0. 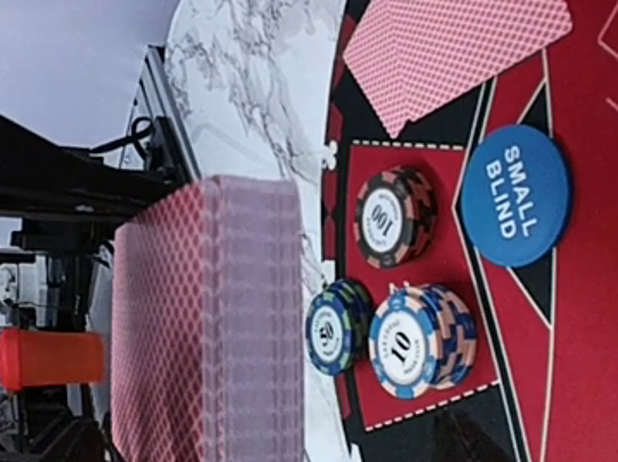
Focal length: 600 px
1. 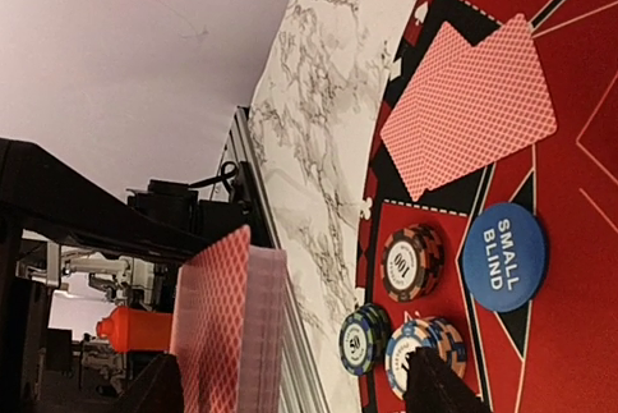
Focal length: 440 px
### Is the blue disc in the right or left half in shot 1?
right

